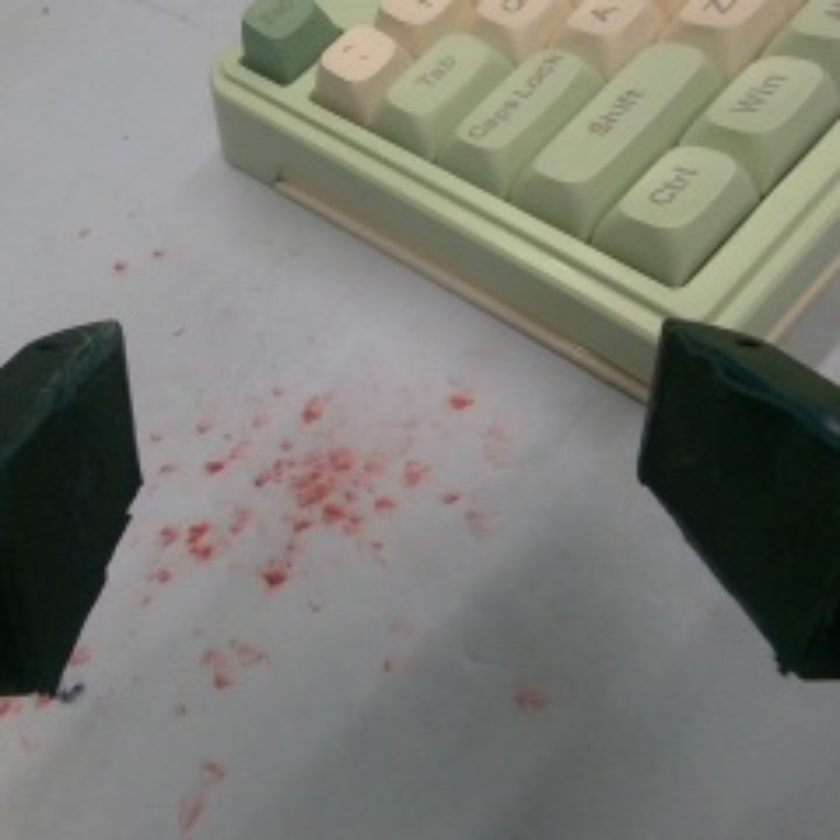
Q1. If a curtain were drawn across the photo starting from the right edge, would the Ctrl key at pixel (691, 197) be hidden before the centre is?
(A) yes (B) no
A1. A

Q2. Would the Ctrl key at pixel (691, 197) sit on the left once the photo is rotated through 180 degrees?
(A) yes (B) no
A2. A

